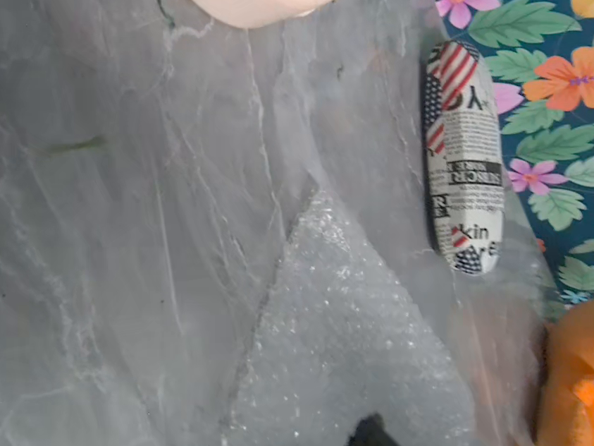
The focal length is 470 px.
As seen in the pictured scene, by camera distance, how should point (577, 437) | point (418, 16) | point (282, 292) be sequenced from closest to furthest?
point (282, 292), point (418, 16), point (577, 437)

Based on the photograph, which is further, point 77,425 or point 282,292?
point 282,292

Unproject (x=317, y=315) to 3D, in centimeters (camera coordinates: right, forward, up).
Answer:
(0.7, 25.9, -4.3)

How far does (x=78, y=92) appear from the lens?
0.14 m

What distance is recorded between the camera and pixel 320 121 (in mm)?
271

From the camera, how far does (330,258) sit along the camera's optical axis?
27.3 cm

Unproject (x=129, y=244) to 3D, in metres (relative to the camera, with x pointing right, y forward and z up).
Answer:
(-0.060, 0.161, -0.008)

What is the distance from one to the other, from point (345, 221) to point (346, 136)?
47mm

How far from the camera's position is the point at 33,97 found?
0.428ft

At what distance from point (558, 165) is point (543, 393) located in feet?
0.75

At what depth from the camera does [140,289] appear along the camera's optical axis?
0.540ft

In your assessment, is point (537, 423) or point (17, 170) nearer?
point (17, 170)

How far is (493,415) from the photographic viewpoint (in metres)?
0.48

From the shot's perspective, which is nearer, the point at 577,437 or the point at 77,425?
the point at 77,425

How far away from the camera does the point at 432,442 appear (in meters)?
0.37

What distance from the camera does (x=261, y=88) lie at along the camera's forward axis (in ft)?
0.75

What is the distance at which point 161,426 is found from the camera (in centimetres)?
17.2

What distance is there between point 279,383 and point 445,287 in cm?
21.3

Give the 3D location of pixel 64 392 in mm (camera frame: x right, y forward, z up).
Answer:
(-72, 139, -50)

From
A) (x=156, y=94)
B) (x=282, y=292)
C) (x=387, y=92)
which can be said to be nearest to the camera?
(x=156, y=94)

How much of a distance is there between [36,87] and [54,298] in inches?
2.49

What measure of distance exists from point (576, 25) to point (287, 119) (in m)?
0.34

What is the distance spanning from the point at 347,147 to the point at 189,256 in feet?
0.46
